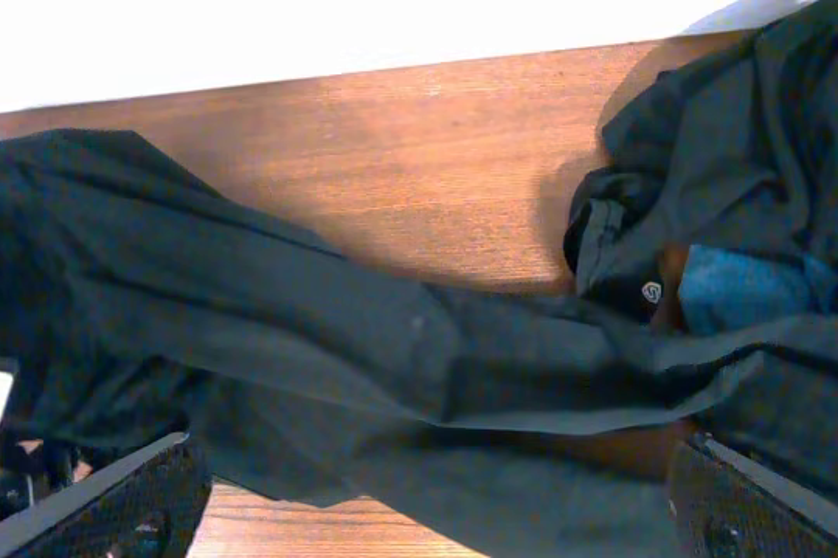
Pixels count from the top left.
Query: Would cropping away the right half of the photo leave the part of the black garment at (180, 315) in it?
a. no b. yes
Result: b. yes
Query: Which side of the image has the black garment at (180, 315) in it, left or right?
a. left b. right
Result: a. left
